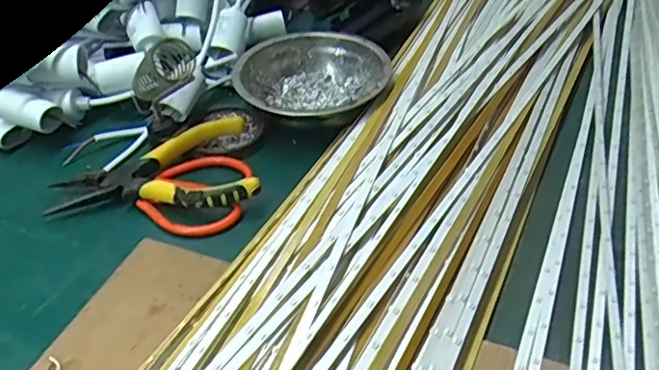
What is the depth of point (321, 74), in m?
0.49
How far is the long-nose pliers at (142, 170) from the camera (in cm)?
43.1
